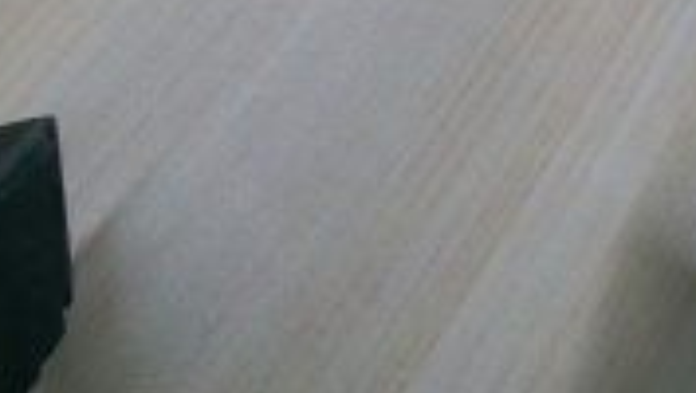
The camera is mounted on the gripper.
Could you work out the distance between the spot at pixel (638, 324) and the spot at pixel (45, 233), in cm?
around 6.8 centimeters
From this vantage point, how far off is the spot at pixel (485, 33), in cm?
around 11.9 centimeters
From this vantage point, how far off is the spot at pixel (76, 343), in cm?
around 10.0 centimeters
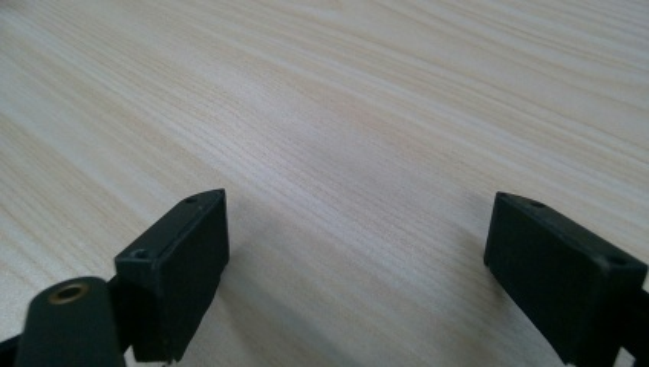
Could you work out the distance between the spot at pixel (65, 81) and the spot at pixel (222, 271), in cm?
around 11.5 centimeters
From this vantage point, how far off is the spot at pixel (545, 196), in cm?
around 11.6 centimeters
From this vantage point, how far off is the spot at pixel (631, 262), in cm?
around 6.0 centimeters
